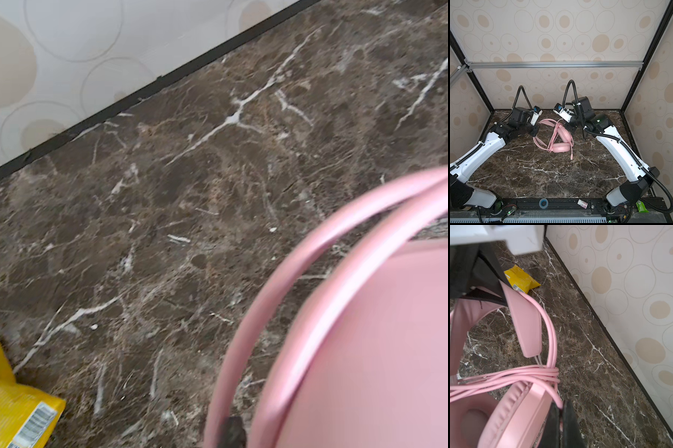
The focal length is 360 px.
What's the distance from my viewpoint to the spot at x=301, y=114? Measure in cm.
roughly 44.3 centimeters
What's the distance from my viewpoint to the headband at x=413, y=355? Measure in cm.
roughly 6.0 centimeters
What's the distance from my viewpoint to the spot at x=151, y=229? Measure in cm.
roughly 41.0 centimeters
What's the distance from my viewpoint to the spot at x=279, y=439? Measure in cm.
roughly 6.5 centimeters
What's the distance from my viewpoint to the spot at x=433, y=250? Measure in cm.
roughly 7.3 centimeters
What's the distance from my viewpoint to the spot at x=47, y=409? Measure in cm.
roughly 30.6 centimeters
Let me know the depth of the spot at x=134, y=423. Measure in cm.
roughly 33.6 centimeters
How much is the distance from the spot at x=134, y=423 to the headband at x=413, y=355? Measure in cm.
roughly 33.4 centimeters
